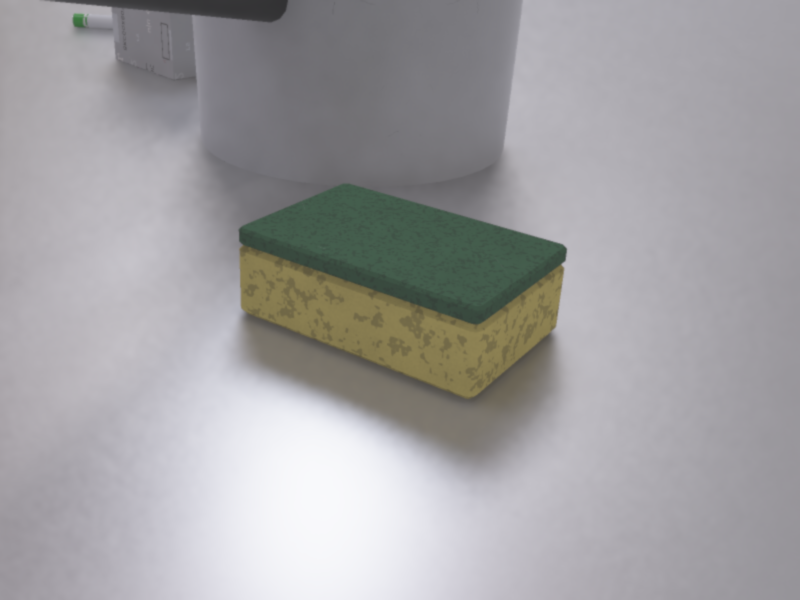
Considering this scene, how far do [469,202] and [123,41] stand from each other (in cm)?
32.4

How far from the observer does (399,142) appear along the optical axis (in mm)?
439

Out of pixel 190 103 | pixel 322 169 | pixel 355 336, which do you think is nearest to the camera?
pixel 355 336

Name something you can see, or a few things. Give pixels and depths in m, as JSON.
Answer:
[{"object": "sponge", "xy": [403, 284], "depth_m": 0.280}]

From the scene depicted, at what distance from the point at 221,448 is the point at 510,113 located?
0.38 m

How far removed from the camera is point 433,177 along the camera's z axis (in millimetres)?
455

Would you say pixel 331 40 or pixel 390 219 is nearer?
pixel 390 219

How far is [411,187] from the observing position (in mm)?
449

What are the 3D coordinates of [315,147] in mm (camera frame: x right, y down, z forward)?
(-39, -71, 438)

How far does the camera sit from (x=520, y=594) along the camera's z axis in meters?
0.21

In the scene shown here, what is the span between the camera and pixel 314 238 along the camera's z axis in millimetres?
306

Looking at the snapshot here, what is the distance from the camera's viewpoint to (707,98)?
63.8cm

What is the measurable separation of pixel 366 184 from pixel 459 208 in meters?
0.05

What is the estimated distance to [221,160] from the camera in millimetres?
470

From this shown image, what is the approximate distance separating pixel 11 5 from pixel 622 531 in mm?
761

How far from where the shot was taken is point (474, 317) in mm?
269

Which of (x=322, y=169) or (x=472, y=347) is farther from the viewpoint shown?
(x=322, y=169)

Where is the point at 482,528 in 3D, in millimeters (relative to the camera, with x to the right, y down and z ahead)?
(20, 56, 231)
